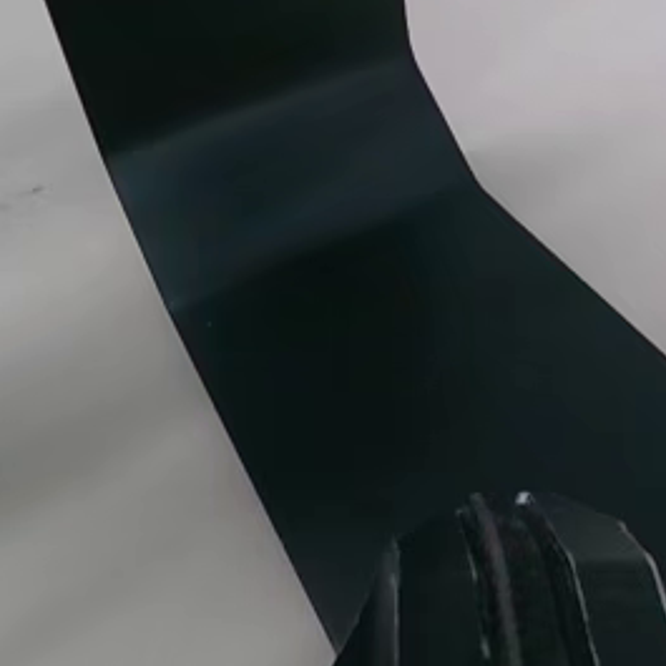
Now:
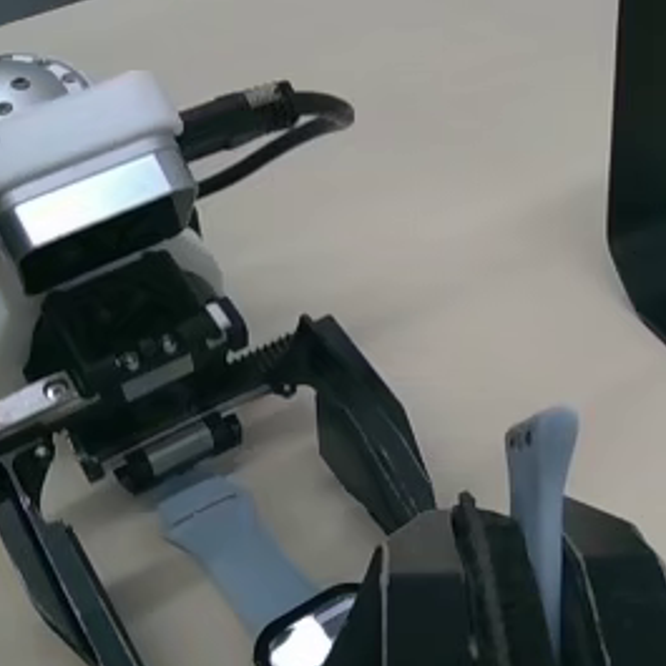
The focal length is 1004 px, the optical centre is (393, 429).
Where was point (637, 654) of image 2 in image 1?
on the gripper
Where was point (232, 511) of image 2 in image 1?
out of view
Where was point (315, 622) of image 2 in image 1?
out of view
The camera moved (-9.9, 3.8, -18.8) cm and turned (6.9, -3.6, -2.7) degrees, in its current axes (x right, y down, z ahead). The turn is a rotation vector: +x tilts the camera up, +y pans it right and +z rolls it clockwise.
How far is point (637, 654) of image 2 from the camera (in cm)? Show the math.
Match in image 1: it moves with the camera, so can't triangulate
Depth by eye ≈ 6.8 cm
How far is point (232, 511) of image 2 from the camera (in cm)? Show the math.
Match in image 1: out of view, so can't triangulate
Depth by eye ≈ 28.4 cm
